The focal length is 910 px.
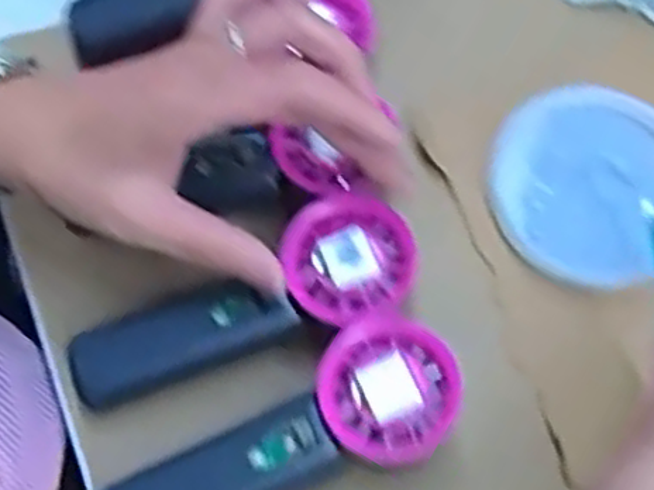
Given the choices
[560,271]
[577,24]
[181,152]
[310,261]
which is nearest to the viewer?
[181,152]

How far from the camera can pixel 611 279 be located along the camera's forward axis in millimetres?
432

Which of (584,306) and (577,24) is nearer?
(584,306)

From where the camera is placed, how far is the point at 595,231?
0.44 metres

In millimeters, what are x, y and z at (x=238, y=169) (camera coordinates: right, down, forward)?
(-41, -35, 424)

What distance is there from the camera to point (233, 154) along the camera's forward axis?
420mm

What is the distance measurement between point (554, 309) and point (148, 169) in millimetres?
204

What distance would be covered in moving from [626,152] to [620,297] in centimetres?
7.6

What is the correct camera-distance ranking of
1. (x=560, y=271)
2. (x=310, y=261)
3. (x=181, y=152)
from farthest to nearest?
1. (x=560, y=271)
2. (x=310, y=261)
3. (x=181, y=152)

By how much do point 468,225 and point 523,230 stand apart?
2.7 centimetres

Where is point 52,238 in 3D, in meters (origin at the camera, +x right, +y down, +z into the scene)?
(-0.136, -0.003, 0.452)

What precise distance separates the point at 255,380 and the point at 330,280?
0.239 ft

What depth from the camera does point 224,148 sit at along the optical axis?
42.0cm

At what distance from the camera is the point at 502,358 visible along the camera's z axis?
0.43 m

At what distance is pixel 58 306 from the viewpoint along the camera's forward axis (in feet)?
1.51

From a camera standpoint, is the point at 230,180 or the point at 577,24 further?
the point at 577,24

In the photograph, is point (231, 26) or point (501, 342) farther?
point (501, 342)

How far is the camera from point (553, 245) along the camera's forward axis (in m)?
0.44

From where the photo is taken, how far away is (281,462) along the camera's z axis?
1.233ft

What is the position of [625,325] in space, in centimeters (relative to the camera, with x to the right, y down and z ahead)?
(13.8, 3.7, 42.1)

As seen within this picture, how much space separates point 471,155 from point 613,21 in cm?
12.8

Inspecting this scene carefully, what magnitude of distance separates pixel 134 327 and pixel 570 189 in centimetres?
22.0

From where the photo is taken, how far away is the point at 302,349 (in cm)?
42.4
